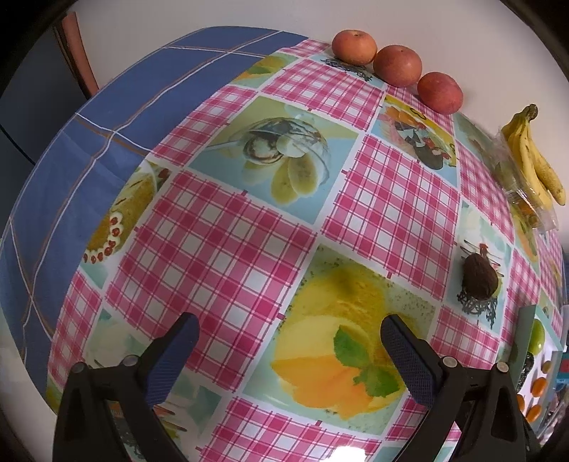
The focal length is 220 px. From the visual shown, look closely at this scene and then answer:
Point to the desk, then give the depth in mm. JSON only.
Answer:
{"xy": [221, 227], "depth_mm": 147}

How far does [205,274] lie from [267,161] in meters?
0.10

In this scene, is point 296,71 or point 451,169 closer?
point 451,169

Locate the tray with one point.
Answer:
[526, 326]

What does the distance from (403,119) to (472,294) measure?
0.681ft

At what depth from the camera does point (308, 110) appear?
0.615 feet

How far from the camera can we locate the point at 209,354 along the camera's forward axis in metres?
0.12

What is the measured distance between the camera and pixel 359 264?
0.15m

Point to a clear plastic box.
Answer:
(523, 202)

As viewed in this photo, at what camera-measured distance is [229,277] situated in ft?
0.45

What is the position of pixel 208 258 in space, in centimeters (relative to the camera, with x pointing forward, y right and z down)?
(14.0, -5.3, 0.6)

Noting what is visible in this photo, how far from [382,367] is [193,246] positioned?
159 mm

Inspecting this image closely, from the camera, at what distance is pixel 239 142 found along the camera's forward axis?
16.9cm

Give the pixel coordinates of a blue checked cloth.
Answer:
[106, 117]

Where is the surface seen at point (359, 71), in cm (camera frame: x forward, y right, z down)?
(23.4, 10.8, -27.0)

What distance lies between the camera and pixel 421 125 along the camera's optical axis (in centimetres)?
20.3

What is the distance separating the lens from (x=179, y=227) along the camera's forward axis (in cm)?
14.4

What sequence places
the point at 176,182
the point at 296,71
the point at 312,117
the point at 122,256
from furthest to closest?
the point at 296,71 > the point at 312,117 > the point at 176,182 > the point at 122,256

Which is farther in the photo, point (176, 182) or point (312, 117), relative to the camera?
point (312, 117)

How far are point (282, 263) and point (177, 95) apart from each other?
0.774 ft

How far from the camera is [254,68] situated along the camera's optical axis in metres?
0.21
